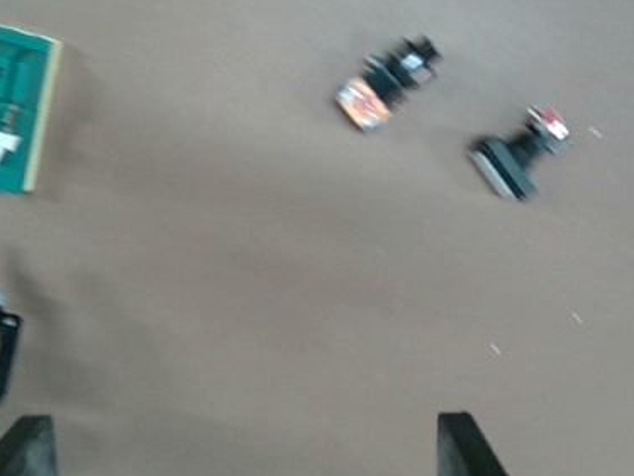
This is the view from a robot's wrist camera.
- camera depth of the point at (616, 241) (m): 0.512
- the point at (222, 75) to the point at (316, 351) straight line (m): 0.232
- the point at (111, 187) distance to camera (m): 0.509
- farther from viewpoint the point at (166, 17) vs the point at (339, 446): point at (339, 446)
